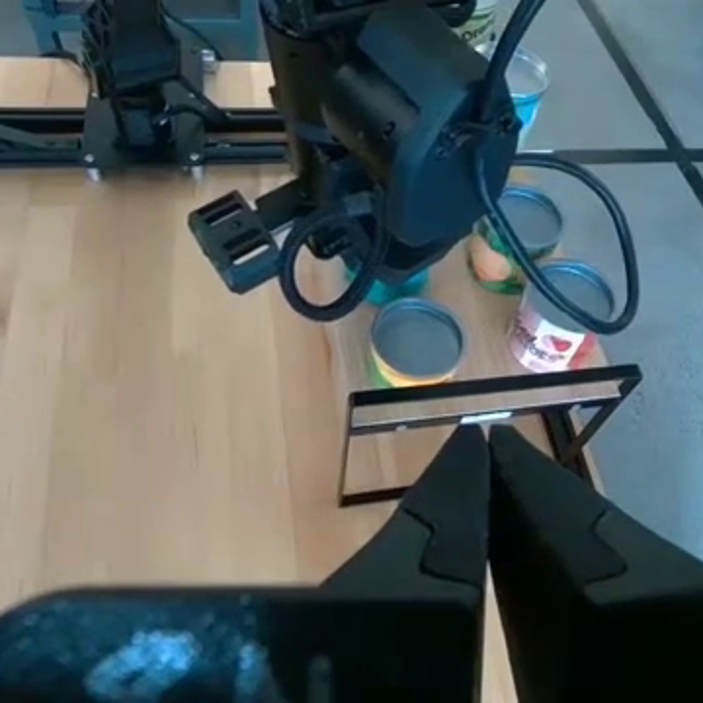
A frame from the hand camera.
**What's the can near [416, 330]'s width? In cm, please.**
~6 cm

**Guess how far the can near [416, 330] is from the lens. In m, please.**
~0.42 m

